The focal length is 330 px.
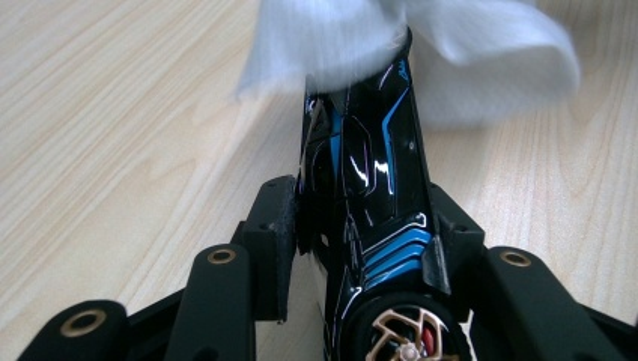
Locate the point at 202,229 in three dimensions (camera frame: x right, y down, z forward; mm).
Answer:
(-52, 22, 144)

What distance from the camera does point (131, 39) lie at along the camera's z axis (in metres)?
0.212

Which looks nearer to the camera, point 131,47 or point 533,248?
point 533,248

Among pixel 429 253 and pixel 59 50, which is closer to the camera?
pixel 429 253

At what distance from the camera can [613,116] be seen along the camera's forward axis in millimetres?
161

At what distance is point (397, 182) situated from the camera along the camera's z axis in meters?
0.079

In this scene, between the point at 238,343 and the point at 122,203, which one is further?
the point at 122,203

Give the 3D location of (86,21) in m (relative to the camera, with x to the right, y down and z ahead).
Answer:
(-0.161, -0.110, 0.224)

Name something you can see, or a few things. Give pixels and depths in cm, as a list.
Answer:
- black-and-blue toy car [369, 187]: 8.0 cm

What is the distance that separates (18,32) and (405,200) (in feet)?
0.946

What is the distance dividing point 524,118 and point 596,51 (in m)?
0.069

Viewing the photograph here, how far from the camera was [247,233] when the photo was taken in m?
0.073

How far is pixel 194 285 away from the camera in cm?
6.1

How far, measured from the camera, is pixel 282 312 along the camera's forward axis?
7.7 centimetres

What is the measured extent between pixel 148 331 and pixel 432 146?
137 mm

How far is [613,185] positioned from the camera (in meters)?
0.143

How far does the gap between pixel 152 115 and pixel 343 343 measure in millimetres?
163

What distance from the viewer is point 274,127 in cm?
17.0
